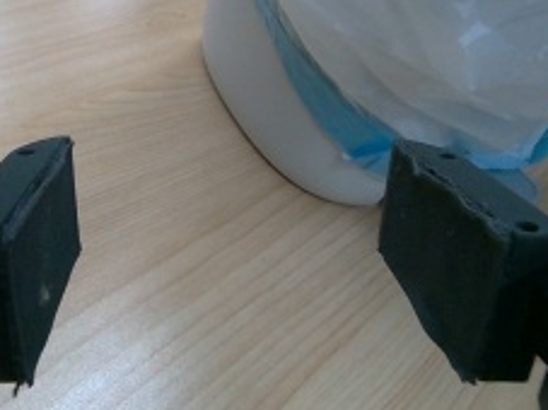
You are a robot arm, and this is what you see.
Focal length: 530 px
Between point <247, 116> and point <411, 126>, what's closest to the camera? Point <411, 126>
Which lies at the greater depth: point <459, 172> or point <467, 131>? Point <467, 131>
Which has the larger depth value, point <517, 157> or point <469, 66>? Point <517, 157>
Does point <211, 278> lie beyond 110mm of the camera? Yes
